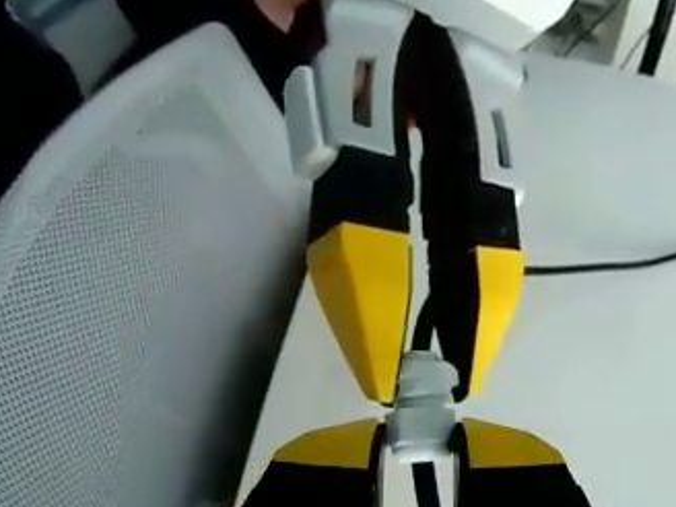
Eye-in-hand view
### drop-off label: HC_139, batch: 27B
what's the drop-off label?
HC_139

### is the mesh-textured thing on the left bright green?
No, it's grey/white.

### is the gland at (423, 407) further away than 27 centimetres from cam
No

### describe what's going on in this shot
Two grippers with yellow and black fingers meet at a small grey ribbed part, one reaching from the top and the other from the bottom edge. A pale surface with a dark cable is on the right, and a light mesh-textured object fills the left side.

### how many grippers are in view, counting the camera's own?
Two.

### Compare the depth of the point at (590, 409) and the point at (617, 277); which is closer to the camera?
The point at (590, 409)

